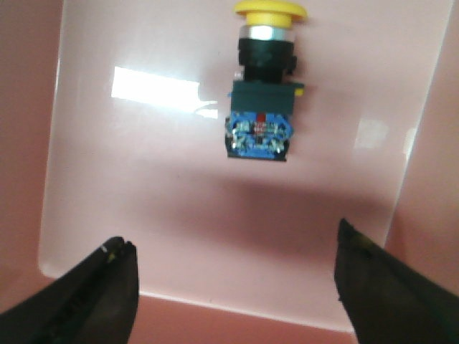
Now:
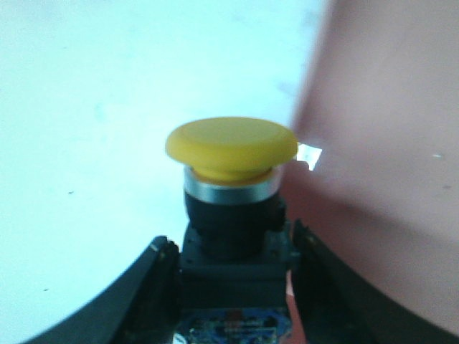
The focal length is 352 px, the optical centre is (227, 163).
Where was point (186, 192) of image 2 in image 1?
moved
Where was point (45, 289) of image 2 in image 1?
out of view
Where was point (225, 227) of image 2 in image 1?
moved
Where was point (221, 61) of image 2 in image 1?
out of view
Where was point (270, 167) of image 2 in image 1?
moved
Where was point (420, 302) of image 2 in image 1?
[253, 261]
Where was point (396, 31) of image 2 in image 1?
out of view
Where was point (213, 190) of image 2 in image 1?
moved
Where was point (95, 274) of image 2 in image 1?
out of view
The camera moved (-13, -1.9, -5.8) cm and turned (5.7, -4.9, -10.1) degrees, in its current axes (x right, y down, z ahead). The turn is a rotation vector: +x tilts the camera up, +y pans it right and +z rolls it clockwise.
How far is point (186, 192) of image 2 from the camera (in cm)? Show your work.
In image 1: it moved, so can't triangulate
Depth by eye: about 9.9 cm
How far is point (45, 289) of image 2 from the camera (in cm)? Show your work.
In image 1: out of view, so can't triangulate
Depth by eye: about 32.2 cm
